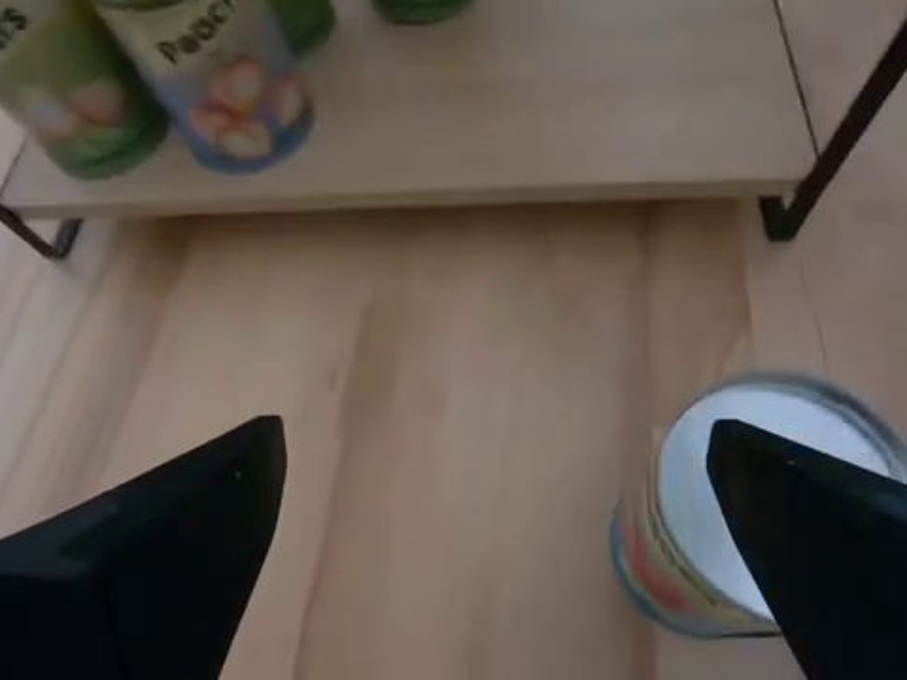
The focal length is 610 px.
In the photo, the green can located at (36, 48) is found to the left of the gripper.
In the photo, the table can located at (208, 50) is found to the left of the gripper.
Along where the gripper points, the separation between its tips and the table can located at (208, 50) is 16.9 cm.
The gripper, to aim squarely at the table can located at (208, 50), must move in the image up.
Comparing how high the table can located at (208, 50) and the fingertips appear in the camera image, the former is higher.
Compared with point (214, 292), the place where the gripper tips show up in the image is lower.
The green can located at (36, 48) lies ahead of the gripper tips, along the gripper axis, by 17.6 cm.
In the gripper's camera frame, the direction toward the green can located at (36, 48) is up.
